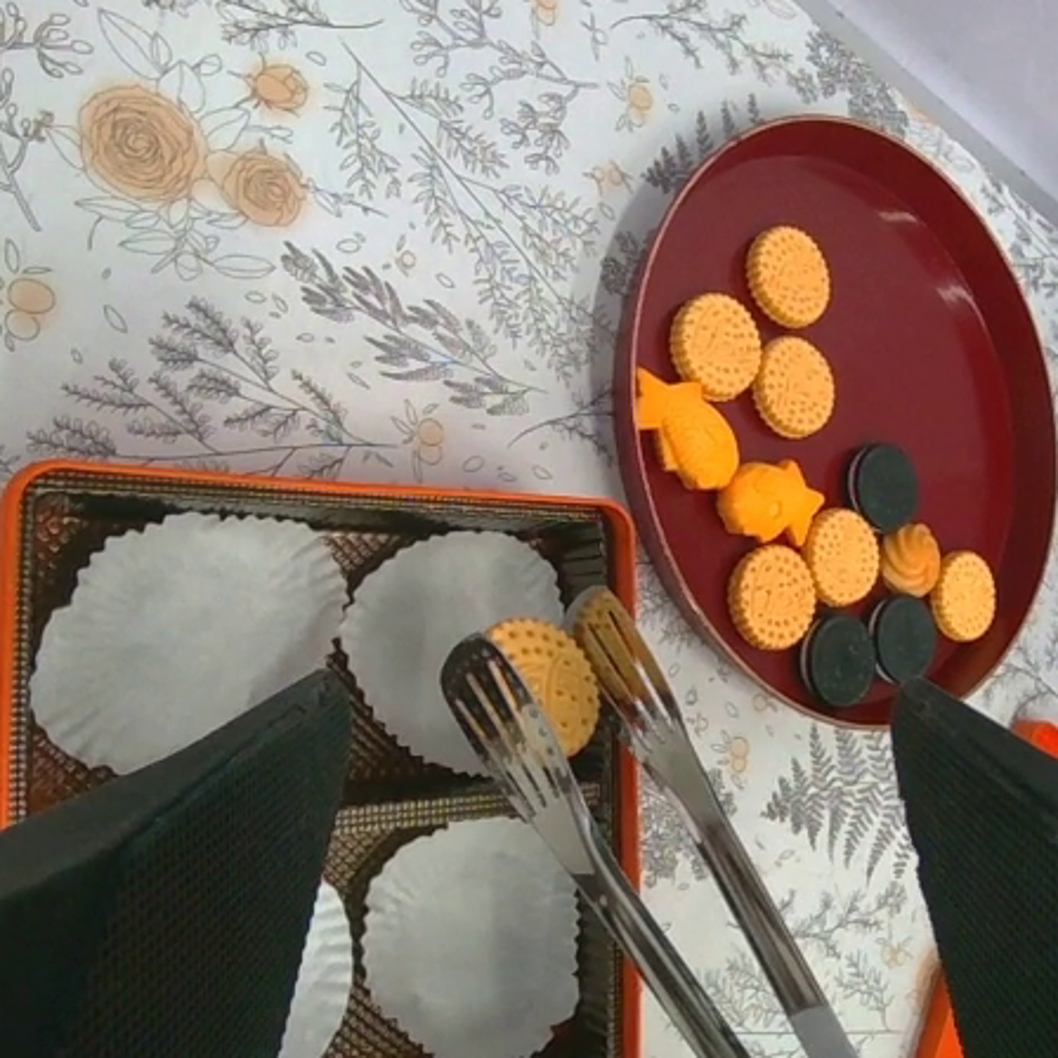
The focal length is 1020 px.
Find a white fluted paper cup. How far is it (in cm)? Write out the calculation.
Pixel: (447, 612)
Endpoints: (388, 733), (498, 532)
Size in pixels = √((498 - 388)² + (733 - 532)²) = 229 px
Actual size ≈ 8.5 cm
Distance = focal length · actual size / size in pixels = 1020 · 8.5 / 229 = 37.9 cm
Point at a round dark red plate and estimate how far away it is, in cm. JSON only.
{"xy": [955, 317], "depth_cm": 57.7}
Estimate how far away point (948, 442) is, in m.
0.57
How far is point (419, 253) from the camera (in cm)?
39.5
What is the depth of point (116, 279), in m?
0.33
